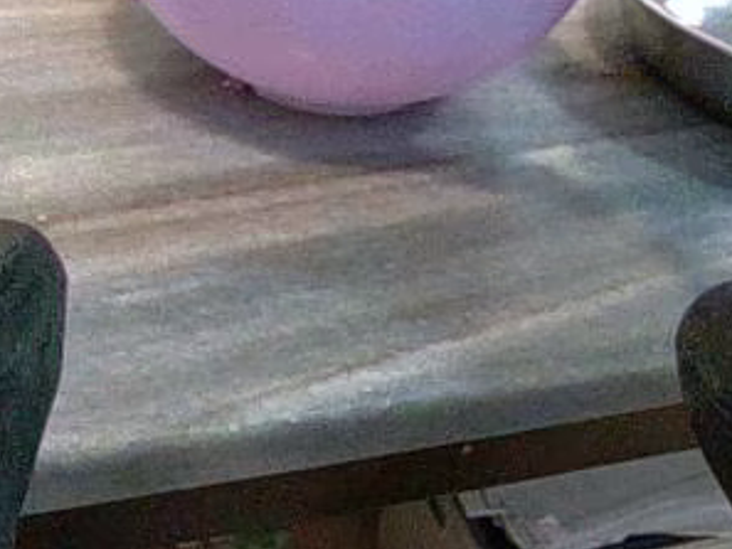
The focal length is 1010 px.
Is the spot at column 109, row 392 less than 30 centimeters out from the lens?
yes

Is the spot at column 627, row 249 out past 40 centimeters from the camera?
no

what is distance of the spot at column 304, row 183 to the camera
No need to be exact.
23 centimeters

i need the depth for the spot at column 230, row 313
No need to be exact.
19 centimeters

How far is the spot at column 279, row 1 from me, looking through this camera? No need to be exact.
22 centimeters

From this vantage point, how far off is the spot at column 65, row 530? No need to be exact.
18 centimeters

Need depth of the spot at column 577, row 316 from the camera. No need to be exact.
21 centimeters

